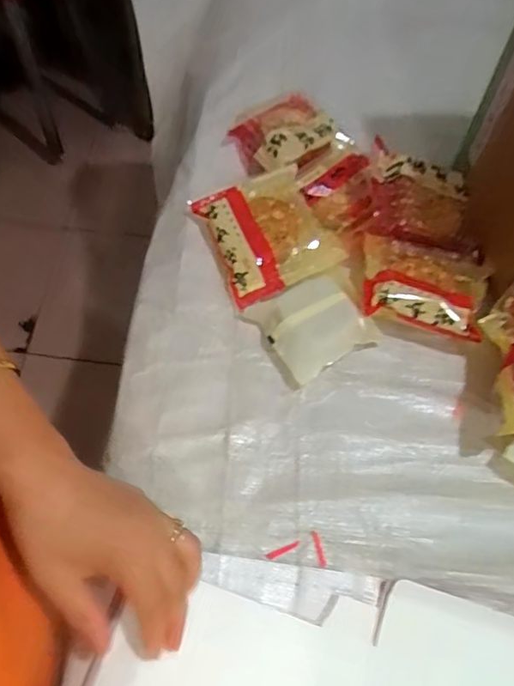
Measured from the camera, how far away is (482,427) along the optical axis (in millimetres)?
463

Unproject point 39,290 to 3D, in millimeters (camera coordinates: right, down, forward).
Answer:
(-612, -143, 1455)

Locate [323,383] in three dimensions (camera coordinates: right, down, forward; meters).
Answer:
(0.058, 0.038, 0.474)

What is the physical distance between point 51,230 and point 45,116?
0.994ft

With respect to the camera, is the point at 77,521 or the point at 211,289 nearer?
the point at 77,521

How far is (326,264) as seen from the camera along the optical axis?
1.708 ft

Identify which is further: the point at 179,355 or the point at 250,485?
the point at 179,355

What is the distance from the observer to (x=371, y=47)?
102.9cm

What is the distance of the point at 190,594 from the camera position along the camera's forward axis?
329mm

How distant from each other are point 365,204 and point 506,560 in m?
0.348

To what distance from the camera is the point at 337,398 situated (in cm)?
46.9

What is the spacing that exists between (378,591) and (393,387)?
180 mm

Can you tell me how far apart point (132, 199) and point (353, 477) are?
120.3 cm

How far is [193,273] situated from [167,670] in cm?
35.8

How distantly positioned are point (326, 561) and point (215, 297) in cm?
26.7

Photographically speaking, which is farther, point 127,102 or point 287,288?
point 127,102

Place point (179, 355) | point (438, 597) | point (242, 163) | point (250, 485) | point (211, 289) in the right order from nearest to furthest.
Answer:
point (438, 597) → point (250, 485) → point (179, 355) → point (211, 289) → point (242, 163)

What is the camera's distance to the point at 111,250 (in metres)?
1.425

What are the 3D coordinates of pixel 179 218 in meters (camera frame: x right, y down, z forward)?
(-0.083, -0.126, 0.572)

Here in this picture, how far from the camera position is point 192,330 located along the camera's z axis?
0.493 m

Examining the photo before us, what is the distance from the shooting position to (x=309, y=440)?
0.442 metres

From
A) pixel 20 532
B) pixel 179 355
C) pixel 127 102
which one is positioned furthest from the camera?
pixel 127 102

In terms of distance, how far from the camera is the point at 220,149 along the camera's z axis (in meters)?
0.623
